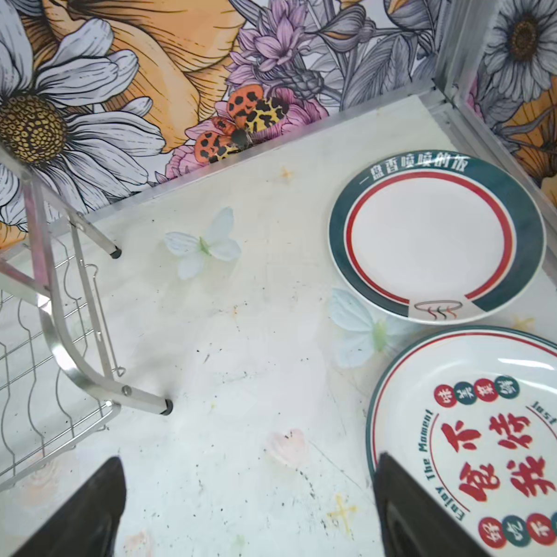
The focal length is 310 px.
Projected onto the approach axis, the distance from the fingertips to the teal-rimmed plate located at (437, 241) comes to 27 cm.
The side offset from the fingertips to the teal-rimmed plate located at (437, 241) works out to 21 cm to the right.
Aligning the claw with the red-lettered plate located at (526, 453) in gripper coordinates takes 23 cm to the right and 14 cm down.
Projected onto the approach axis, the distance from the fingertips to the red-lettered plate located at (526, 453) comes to 11 cm.
